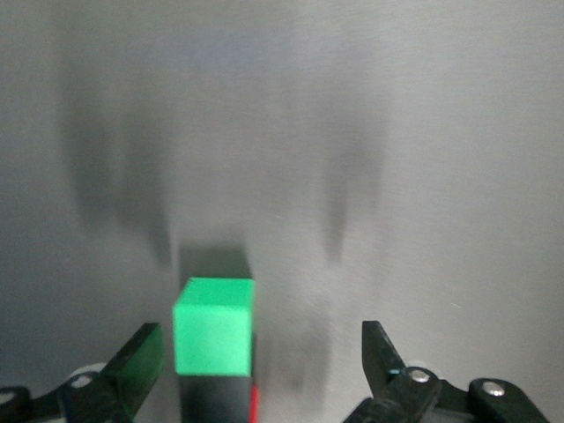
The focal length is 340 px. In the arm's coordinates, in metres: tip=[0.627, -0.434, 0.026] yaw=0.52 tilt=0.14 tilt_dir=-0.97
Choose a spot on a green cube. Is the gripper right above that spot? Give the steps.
Green cube: pixel (213, 326)
Going straight down, the gripper lands at: (265, 313)
Offset right in the picture ≈ -0.021 m
Offset up in the picture ≈ 0.016 m, ignoring height (the point only appears below the landing spot because of the viewpoint)
Picture right, in the arm's axes = (cos(yaw), sin(yaw)) = (cos(0.52), sin(0.52)) = (0.868, 0.497)
Picture up, in the arm's axes = (-sin(yaw), cos(yaw)) = (-0.497, 0.868)
Move = offset right * picture right + offset up * picture up = -0.021 * (0.868, 0.497) + 0.016 * (-0.497, 0.868) = (-0.026, 0.003) m
Target = tip + move = (0.627, -0.434) + (-0.026, 0.003) = (0.601, -0.431) m
Length of the move = sqrt((-0.026)^2 + 0.003^2) = 0.026 m
Lined up (within 0.02 m)? 0.026 >= 0.02, so no
